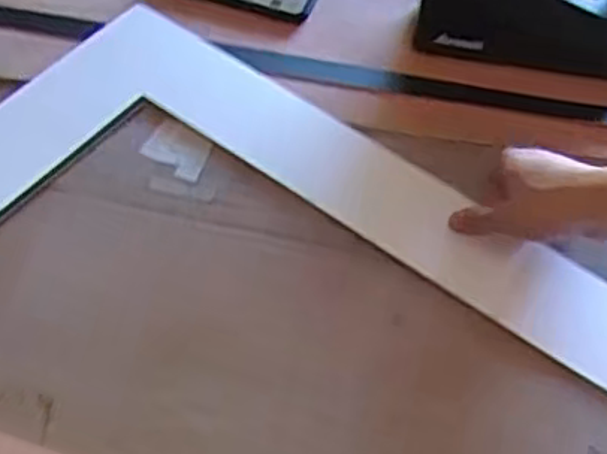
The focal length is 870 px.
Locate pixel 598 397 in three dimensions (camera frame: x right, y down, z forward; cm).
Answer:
(20.3, 11.8, 59.8)

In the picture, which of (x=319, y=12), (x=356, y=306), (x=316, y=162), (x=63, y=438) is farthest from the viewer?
(x=319, y=12)

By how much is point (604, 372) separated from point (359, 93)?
304 millimetres

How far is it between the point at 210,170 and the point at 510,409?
0.943ft

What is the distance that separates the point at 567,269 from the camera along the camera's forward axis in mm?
643

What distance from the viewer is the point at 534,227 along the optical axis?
578 mm

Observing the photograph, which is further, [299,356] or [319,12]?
[319,12]

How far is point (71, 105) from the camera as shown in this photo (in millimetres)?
730

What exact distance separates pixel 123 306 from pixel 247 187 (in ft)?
0.433

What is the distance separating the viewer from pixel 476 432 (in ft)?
1.921

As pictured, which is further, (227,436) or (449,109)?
(449,109)

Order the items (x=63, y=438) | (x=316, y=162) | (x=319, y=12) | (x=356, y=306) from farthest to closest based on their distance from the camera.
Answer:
(x=319, y=12) > (x=316, y=162) > (x=356, y=306) > (x=63, y=438)

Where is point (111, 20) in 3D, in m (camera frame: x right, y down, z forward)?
(-0.167, -0.181, 0.764)

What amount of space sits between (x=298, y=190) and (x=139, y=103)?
15.0cm

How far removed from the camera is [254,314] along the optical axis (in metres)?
0.633

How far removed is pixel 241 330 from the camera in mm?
625

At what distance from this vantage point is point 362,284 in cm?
64.3

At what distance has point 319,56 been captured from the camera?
763mm

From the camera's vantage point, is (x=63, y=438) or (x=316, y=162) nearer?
(x=63, y=438)

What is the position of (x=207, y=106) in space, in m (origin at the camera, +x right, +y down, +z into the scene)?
(-0.081, -0.101, 0.734)

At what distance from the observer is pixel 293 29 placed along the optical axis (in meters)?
0.783

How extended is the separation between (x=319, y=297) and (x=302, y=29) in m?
0.271

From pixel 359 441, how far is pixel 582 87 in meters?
0.377
